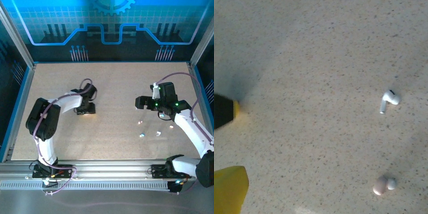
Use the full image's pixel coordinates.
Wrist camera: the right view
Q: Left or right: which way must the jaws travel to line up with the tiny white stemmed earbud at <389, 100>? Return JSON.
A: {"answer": "right"}
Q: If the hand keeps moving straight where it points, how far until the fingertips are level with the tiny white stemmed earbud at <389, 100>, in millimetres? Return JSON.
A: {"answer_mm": 154}
